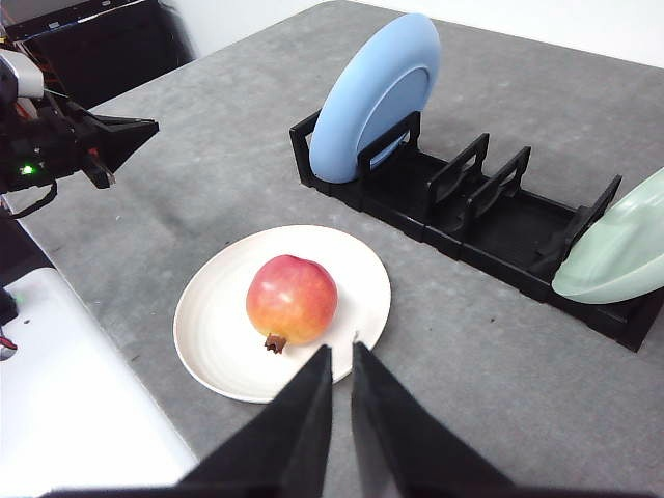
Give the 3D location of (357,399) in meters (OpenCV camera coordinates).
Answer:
(0.003, 0.032, 0.099)

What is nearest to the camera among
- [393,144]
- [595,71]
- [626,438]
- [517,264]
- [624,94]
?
[626,438]

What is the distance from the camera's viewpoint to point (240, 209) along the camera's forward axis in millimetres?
578

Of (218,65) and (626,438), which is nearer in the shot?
(626,438)

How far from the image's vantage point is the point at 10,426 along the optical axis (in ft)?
1.334

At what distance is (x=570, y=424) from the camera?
350 mm

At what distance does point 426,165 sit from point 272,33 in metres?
0.569

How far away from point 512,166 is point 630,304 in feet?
0.548

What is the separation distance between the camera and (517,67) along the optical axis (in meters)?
0.737

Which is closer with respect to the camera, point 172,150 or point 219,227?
point 219,227

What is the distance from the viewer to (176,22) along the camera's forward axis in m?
1.660

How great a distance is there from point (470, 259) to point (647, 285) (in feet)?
0.580

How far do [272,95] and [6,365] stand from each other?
528mm

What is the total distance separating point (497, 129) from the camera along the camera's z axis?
0.629m

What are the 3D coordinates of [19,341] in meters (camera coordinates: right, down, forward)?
(-0.325, 0.095, 0.475)

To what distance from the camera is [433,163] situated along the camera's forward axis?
1.882ft

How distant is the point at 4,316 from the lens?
495 millimetres

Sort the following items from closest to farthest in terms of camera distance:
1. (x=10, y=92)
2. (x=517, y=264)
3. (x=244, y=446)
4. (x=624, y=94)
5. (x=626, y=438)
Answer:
(x=244, y=446)
(x=626, y=438)
(x=10, y=92)
(x=517, y=264)
(x=624, y=94)

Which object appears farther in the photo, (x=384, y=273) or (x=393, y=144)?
(x=393, y=144)

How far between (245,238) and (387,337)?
0.618 ft

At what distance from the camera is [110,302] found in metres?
0.495

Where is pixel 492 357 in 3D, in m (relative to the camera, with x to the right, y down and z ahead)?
(0.127, 0.093, 0.397)

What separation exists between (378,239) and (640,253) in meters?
0.242
